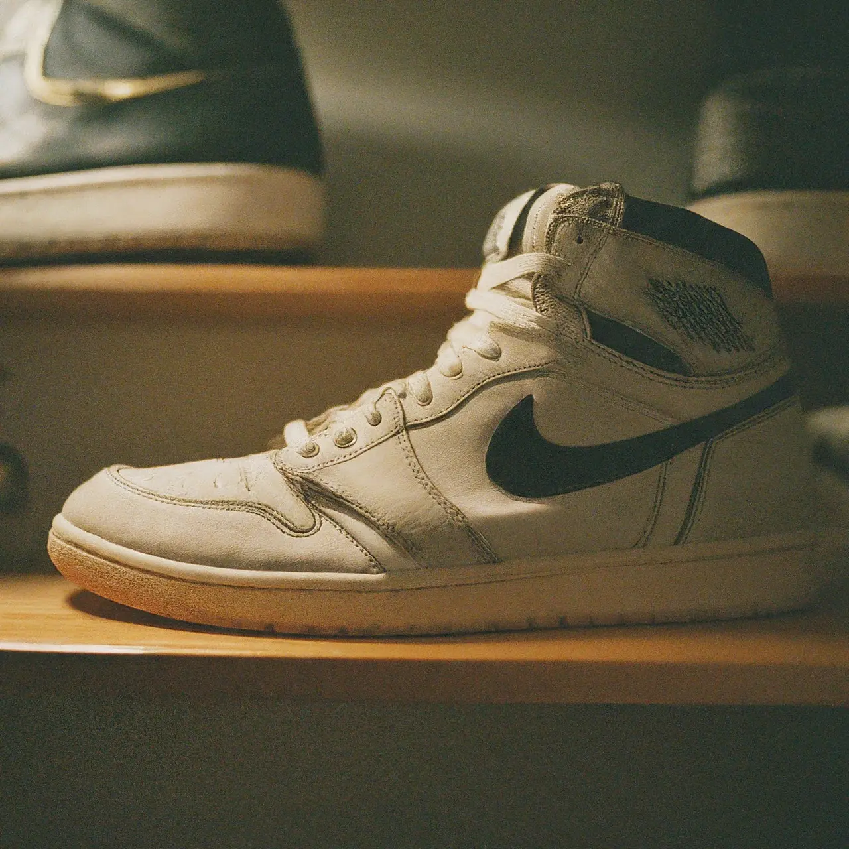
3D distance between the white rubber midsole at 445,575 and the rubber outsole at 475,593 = 0.014 m
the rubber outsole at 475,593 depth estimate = 0.330 m
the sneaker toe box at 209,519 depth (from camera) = 0.334 m
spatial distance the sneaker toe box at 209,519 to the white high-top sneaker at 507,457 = 0.119 m
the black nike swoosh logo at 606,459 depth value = 0.334 m
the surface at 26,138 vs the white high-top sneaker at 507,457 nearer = The white high-top sneaker at 507,457
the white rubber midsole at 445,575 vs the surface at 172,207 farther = The surface at 172,207
